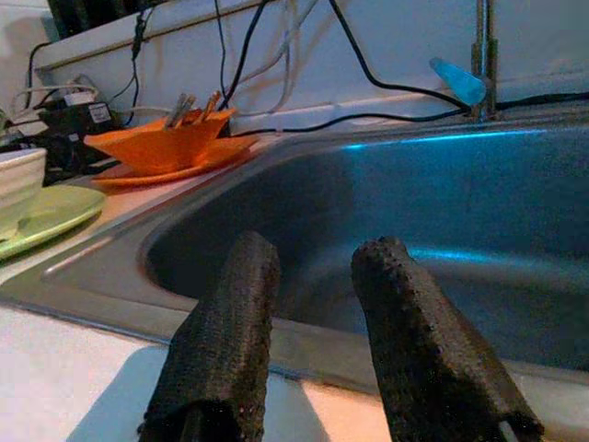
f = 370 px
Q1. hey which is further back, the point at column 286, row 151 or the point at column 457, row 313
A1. The point at column 286, row 151 is farther.

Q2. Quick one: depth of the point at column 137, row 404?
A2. It's about 123 millimetres away.

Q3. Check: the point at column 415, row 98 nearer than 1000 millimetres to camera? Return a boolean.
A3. True

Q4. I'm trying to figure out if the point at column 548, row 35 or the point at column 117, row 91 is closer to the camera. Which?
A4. I'd say the point at column 548, row 35.

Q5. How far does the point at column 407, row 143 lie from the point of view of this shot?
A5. That's 442 millimetres.

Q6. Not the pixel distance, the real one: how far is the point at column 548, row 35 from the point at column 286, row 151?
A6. Best guess: 330 millimetres.

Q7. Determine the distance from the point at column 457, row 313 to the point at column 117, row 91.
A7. ~828 millimetres

